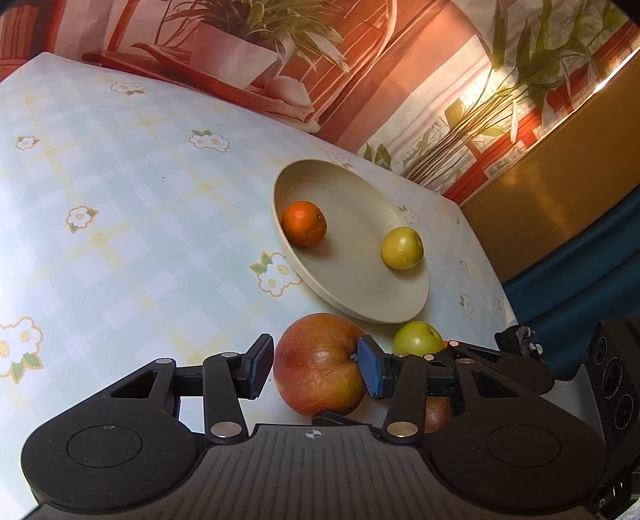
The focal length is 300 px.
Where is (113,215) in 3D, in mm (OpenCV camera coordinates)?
(-146, -39, 180)

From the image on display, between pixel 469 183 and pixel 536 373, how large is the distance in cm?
69.0

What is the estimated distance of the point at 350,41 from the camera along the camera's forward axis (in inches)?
14.79

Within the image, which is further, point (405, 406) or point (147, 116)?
point (147, 116)

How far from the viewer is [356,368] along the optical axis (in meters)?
0.145

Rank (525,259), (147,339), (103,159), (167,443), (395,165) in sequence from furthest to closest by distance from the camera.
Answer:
(525,259) > (395,165) > (103,159) > (147,339) > (167,443)

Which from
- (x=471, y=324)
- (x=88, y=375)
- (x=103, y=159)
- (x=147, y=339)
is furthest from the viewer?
(x=471, y=324)

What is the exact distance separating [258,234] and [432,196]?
1.459 feet

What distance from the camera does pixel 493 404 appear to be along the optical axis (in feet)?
0.205

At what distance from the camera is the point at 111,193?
0.186m

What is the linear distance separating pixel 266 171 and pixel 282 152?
0.176ft

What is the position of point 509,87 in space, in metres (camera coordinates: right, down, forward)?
(0.420, -0.392, 0.452)

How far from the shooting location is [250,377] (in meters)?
0.097

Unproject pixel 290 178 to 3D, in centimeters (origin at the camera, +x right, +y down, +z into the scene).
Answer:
(-2.3, -8.9, 28.4)

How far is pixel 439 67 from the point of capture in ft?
1.400

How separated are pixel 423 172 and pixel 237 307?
622 millimetres

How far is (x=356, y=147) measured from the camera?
59.6cm

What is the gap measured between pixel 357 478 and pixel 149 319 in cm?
16.1

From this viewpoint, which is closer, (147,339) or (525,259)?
(147,339)

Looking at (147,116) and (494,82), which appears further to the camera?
(494,82)

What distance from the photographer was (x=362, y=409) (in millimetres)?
215

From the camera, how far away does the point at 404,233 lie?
0.301m
